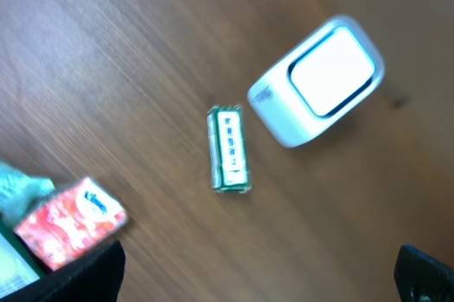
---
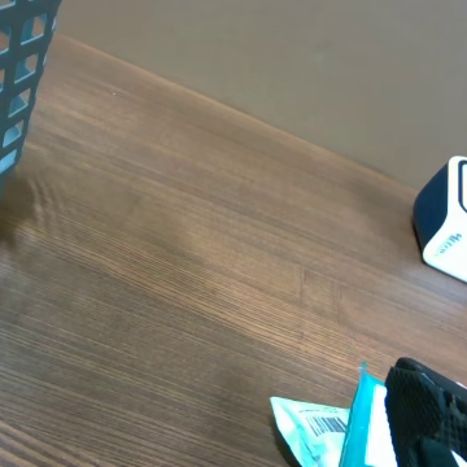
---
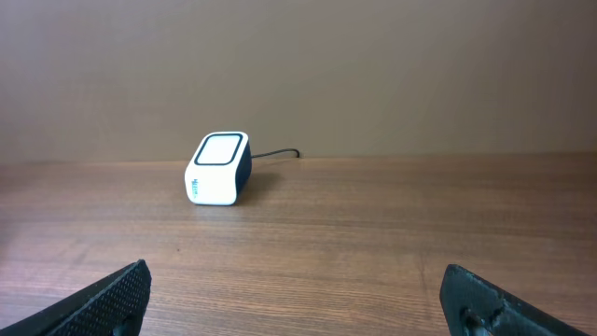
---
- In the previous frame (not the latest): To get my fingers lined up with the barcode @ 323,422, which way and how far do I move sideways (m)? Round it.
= right by 0.09
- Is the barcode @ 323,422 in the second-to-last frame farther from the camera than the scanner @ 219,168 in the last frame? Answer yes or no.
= No
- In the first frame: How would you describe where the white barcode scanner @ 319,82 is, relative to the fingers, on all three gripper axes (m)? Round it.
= right by 0.06, then up by 0.02, then forward by 0.24
